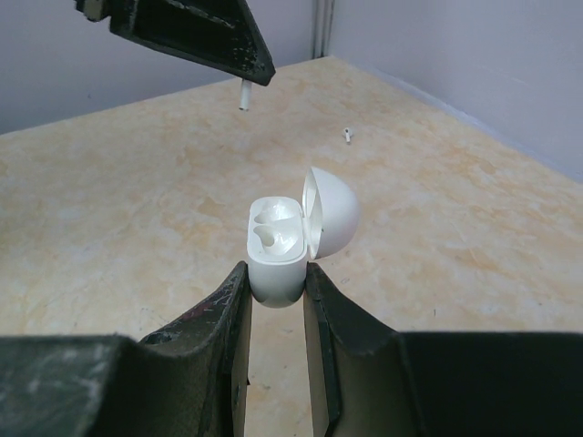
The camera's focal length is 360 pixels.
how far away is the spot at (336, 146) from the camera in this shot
roughly 547 mm
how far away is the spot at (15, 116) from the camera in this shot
roughly 602 mm
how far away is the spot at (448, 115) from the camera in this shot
roughly 628 mm
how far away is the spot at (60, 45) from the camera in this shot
roughly 578 mm
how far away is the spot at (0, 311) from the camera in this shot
roughly 331 mm
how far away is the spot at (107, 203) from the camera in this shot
roughly 441 mm
